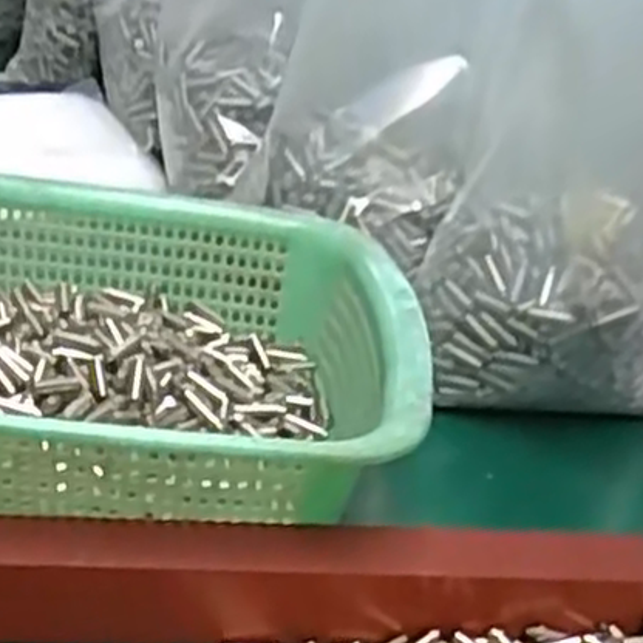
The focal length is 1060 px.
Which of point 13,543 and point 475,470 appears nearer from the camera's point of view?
point 13,543

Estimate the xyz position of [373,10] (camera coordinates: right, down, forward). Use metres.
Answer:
(0.024, -0.153, 0.571)

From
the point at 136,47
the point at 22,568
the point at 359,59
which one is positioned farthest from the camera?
the point at 136,47

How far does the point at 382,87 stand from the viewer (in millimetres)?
566

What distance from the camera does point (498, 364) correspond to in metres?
0.51

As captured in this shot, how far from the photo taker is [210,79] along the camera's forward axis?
2.211 feet

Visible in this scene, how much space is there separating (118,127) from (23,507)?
44.5cm

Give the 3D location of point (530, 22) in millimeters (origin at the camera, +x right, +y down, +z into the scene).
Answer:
(95, -134, 525)

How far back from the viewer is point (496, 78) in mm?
546

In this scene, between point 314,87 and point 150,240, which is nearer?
point 150,240

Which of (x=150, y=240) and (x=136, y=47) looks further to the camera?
(x=136, y=47)

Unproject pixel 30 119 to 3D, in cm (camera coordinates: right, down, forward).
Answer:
(-19.7, -13.3, 73.3)

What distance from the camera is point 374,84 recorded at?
57.4cm

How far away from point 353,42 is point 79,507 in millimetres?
316

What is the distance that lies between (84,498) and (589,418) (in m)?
0.28

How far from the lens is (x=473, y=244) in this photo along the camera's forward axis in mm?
515

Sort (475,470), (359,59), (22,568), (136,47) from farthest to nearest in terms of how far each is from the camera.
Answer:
(136,47)
(359,59)
(475,470)
(22,568)

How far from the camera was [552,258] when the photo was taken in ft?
1.64

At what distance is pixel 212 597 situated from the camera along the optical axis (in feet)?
1.15

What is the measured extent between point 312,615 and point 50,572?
94 mm

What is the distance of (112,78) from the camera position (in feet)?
2.58

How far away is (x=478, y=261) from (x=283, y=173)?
11.8cm

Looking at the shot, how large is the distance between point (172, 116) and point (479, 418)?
0.29m
